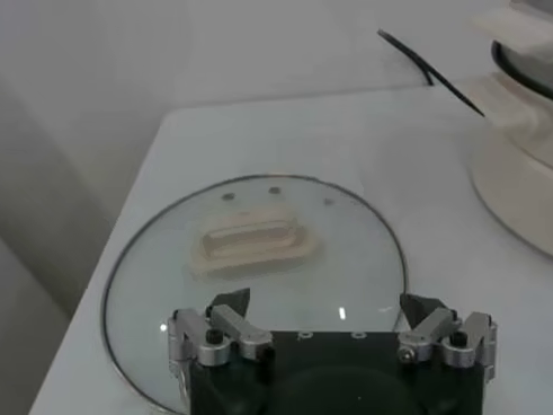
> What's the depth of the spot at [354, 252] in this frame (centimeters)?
Roughly 35.0 cm
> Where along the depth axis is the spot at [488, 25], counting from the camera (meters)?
Roughly 0.278 m
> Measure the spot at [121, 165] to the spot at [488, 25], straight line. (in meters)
Roughly 0.606 m
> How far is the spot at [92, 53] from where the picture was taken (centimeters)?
Roughly 56.9 cm
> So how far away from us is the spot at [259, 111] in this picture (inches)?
Roughly 23.7 in
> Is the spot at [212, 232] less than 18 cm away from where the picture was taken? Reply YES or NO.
NO
